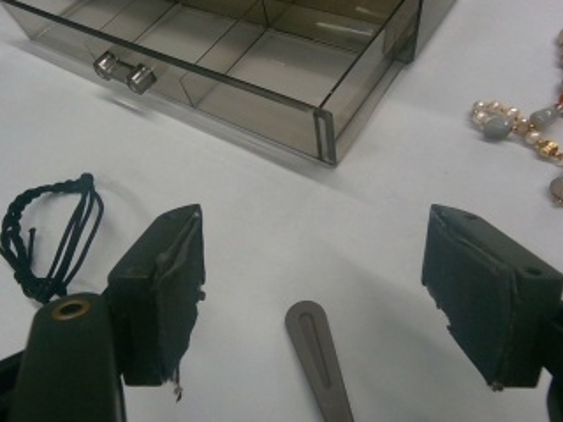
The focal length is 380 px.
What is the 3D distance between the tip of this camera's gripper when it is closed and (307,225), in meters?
0.032

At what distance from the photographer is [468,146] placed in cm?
15.2

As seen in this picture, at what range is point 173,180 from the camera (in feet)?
0.544

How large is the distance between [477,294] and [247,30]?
0.639 feet

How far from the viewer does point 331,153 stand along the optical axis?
0.495ft

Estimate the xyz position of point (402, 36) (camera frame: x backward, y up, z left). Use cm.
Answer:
(-17.1, 7.9, -5.4)

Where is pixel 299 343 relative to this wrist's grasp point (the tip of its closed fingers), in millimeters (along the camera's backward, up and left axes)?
(-7, -35, 3)

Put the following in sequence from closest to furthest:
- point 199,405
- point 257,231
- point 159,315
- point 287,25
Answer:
1. point 159,315
2. point 199,405
3. point 257,231
4. point 287,25

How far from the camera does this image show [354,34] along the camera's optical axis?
18.7 centimetres

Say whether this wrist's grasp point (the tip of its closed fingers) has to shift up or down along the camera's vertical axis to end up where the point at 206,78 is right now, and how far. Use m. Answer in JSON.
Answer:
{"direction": "up", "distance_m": 0.061}

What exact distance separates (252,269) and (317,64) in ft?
0.372

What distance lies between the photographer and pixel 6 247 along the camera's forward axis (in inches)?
5.80

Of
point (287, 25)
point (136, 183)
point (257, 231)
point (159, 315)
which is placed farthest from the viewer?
point (287, 25)

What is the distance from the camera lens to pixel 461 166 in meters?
0.148

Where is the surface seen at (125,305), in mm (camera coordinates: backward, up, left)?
(-62, -15, 25)

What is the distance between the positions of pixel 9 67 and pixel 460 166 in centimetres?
26.0

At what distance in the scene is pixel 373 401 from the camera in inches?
4.33

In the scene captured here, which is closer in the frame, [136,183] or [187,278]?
[187,278]

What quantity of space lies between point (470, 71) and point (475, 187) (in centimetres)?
6.5

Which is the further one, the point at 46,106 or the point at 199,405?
the point at 46,106

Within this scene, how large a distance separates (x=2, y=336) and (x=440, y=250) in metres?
0.151

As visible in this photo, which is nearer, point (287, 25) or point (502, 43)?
point (502, 43)

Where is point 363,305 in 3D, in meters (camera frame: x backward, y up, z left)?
(-0.125, -0.031, -0.027)

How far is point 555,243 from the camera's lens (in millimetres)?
126

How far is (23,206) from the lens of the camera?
160 millimetres

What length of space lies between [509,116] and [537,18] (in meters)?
0.075

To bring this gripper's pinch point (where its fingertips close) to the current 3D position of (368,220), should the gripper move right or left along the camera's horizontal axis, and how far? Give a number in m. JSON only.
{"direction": "right", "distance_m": 0.023}
